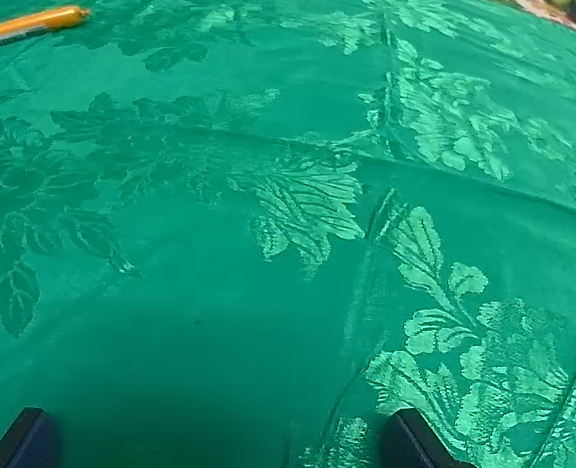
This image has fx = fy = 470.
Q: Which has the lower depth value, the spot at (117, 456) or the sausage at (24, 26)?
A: The spot at (117, 456)
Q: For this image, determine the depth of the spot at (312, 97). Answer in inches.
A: 9 in
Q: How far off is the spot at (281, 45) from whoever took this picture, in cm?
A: 28 cm
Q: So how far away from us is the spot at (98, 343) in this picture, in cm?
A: 12 cm
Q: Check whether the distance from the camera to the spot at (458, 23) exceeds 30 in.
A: Nope
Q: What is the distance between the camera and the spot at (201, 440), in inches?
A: 4 in
